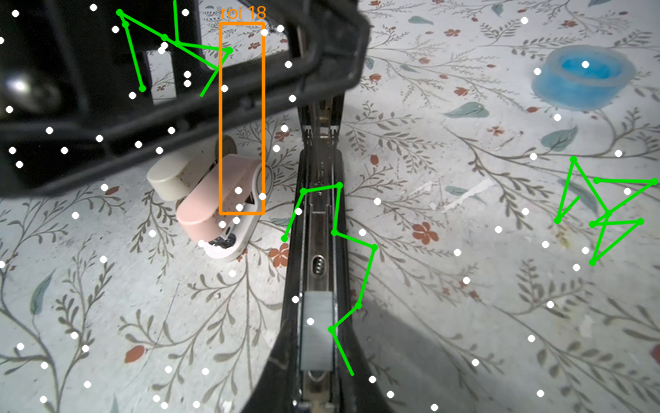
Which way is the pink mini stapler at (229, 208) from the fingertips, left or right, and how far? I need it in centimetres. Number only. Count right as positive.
-4.9
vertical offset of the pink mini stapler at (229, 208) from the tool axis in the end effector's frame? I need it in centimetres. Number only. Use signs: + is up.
2.5
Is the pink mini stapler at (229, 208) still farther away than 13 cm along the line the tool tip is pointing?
no
